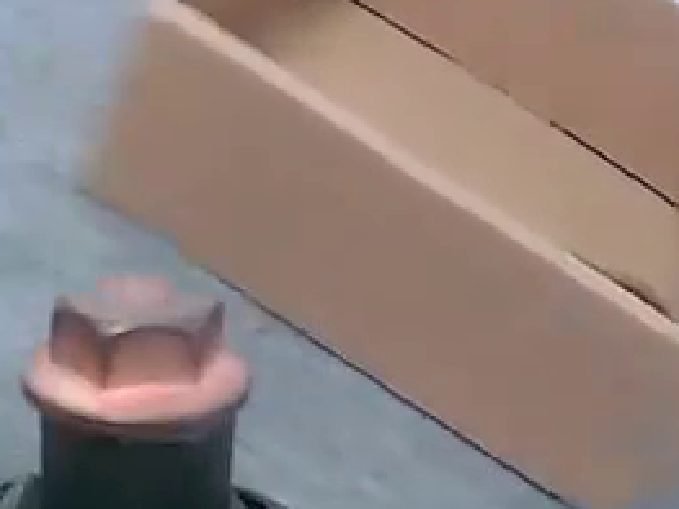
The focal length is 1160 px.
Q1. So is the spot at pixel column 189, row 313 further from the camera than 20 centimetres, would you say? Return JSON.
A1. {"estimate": false}

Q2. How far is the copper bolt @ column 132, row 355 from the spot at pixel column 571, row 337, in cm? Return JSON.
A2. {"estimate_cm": 22.5}

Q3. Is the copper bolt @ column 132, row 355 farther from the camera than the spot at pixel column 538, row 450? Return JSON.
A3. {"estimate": false}

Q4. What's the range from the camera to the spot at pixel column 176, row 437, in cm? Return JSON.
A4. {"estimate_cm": 9.9}

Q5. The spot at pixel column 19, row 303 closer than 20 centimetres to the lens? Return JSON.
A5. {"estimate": false}

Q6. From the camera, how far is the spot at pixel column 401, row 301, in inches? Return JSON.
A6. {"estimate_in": 12.7}

